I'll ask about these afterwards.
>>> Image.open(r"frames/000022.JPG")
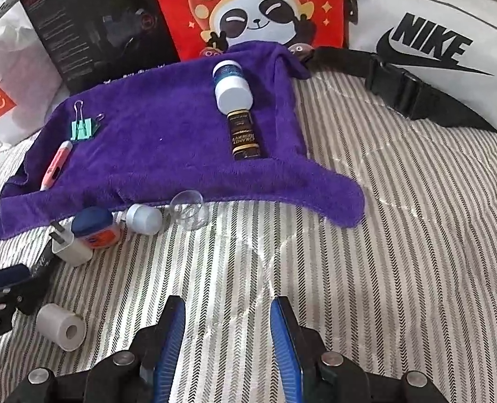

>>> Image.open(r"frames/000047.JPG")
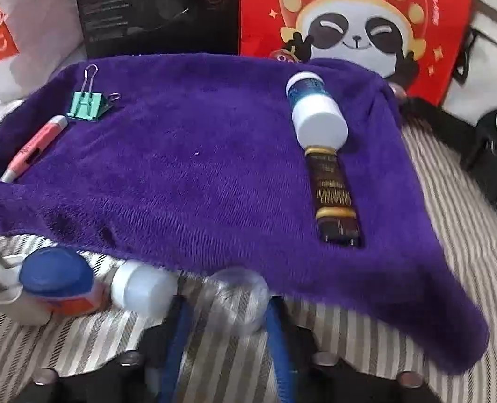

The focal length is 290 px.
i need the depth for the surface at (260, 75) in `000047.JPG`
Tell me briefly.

Looks like 25.1cm.

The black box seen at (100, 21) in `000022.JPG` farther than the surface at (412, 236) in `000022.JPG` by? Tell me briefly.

By about 13.1cm.

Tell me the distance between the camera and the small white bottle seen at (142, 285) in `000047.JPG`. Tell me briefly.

Maybe 10.8cm.

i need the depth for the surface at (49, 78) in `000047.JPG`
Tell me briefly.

Around 30.6cm.

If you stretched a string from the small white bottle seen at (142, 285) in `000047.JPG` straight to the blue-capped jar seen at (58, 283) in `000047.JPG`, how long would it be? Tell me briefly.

roughly 3.6cm

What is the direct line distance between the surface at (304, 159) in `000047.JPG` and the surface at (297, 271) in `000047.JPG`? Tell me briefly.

~10.6cm

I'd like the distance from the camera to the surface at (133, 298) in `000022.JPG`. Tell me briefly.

Estimated at 18.9cm.

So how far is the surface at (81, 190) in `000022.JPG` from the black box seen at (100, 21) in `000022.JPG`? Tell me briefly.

Somewhere around 27.7cm.

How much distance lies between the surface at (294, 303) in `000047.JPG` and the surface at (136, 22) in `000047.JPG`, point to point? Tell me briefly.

That's roughly 33.8cm.

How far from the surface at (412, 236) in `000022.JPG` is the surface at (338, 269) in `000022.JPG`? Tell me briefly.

About 6.3cm, straight-line.

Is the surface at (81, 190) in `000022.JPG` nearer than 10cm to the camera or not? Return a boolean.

False

